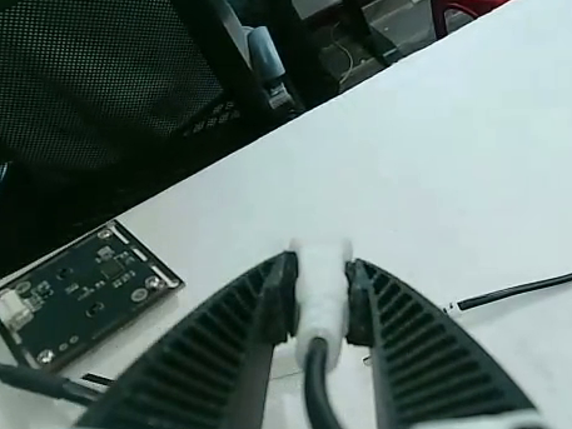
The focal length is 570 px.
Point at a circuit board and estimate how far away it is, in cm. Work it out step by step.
Position in the image: (69, 303)
Edges: (7, 342), (152, 253)
Apparent size = sqrt((152 - 7)^2 + (342 - 253)^2) = 170 px
True size: about 10.8 cm
Distance = focal length * true size / apparent size = 570 * 10.8 / 170 = 36.2 cm
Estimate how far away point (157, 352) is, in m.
0.095
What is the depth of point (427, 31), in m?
1.097
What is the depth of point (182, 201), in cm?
42.0
